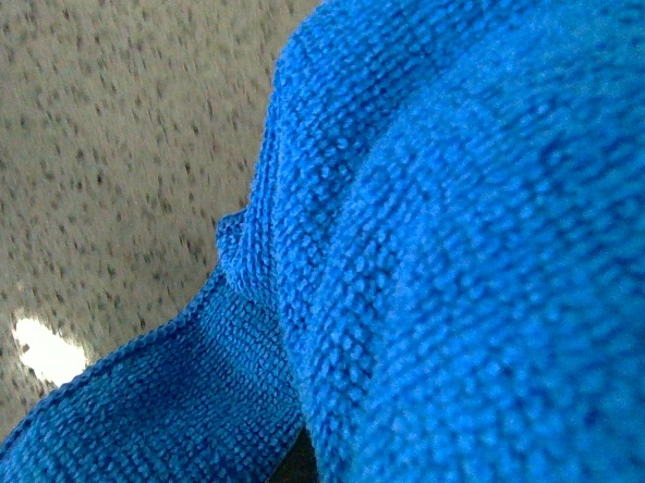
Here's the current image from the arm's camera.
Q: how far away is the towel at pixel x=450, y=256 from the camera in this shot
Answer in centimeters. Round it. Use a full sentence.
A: The camera is separated from the towel at pixel x=450, y=256 by 5cm.
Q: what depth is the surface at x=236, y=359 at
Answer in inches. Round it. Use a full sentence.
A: From where the picture was taken, the surface at x=236, y=359 is about 4in away.
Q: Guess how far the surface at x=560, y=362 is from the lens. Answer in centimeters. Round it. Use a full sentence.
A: The surface at x=560, y=362 lies at roughly 4cm from the camera.
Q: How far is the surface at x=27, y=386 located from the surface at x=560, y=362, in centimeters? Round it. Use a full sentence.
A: The surface at x=27, y=386 and the surface at x=560, y=362 are 13cm apart.
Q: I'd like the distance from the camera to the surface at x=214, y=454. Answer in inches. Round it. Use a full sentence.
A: Relative to the camera, the surface at x=214, y=454 sits at a depth of 3in.
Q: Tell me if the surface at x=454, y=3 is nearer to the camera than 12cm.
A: yes
